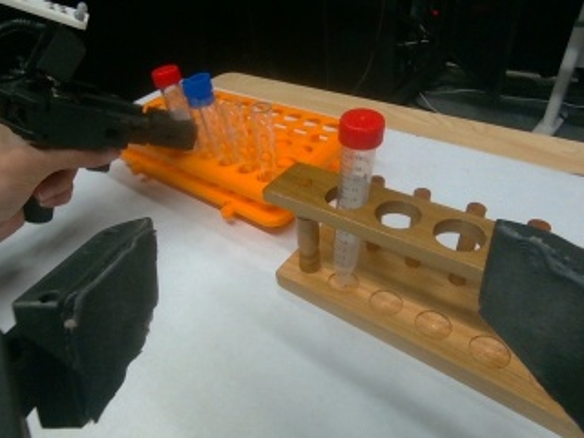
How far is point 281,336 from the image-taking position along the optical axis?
0.822ft

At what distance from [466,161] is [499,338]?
8.11 inches

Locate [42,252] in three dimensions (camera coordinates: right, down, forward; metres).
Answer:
(-0.218, 0.030, 0.337)

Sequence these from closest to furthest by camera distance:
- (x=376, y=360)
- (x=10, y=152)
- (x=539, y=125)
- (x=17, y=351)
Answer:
(x=17, y=351) < (x=376, y=360) < (x=10, y=152) < (x=539, y=125)

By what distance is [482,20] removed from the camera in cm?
160.5

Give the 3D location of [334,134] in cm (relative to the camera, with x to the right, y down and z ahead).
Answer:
(3.7, -7.4, 34.7)

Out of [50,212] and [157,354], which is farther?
[50,212]

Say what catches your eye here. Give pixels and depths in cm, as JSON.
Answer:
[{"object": "wooden rack", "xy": [404, 309], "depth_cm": 24.0}]

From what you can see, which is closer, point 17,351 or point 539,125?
point 17,351

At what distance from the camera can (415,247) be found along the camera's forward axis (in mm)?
183

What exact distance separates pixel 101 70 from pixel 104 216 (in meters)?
0.98

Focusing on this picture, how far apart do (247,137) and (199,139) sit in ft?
0.18

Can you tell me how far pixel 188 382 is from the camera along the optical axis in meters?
0.23

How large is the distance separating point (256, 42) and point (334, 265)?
154.5 centimetres

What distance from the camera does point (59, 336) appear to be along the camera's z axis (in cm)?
5.9

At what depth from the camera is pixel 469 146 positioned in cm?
43.3

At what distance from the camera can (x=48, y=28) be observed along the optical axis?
24.6cm

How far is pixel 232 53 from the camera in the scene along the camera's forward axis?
1.61 metres
